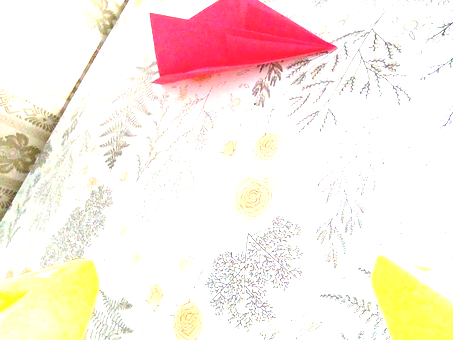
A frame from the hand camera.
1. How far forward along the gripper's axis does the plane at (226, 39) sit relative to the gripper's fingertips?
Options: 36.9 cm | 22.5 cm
22.5 cm
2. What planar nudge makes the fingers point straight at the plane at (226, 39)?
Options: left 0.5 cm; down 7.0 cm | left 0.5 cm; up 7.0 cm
left 0.5 cm; up 7.0 cm
